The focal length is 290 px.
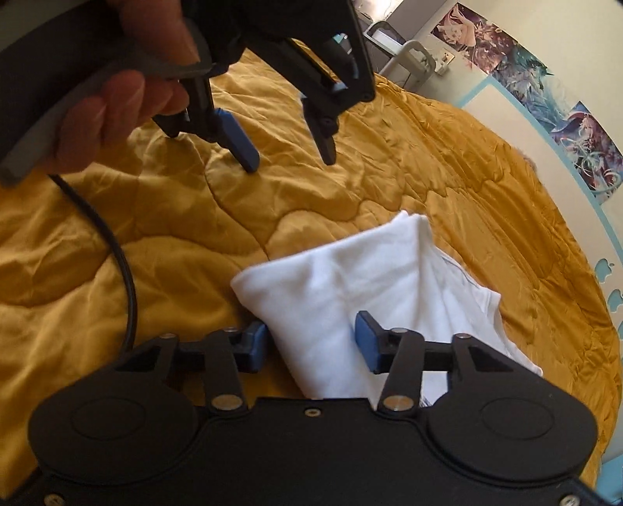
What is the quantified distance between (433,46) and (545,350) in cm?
150.5

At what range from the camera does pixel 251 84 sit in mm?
273

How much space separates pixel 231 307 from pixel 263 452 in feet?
0.339

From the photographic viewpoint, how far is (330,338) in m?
0.135

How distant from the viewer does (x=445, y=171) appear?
0.609 metres

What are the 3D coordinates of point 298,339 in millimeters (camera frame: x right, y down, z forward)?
(-7, 41, 128)

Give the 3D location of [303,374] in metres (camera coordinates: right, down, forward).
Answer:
(-0.004, 0.056, 0.122)

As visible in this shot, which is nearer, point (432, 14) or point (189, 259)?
point (189, 259)

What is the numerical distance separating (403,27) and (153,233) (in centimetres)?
164.0

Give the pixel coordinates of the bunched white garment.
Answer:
[351, 280]

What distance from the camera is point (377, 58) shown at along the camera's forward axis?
104.7cm

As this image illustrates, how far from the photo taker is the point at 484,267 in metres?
0.446

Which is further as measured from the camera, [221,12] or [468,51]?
[468,51]

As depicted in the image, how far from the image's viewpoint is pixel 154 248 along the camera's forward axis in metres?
0.126

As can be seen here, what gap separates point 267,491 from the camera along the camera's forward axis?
33 mm

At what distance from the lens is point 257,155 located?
0.200 meters

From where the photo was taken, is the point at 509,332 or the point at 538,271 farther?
the point at 538,271

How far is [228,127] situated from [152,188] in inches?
2.48
